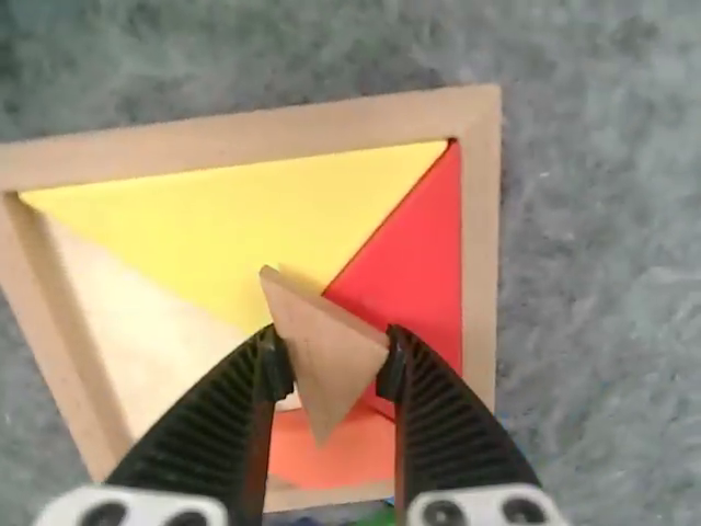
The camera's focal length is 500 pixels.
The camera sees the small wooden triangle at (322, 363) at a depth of 12.6 centimeters.
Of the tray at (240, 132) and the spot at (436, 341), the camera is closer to the tray at (240, 132).
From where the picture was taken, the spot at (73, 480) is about 16.1 centimeters away.
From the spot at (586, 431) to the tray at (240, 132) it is 15.4 centimeters.
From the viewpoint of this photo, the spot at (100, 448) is 14.7 centimeters away.
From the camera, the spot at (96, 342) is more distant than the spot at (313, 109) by 2.4 centimeters.
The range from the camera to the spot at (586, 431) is 17.6 centimeters.
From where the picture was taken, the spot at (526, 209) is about 13.9 centimeters away.
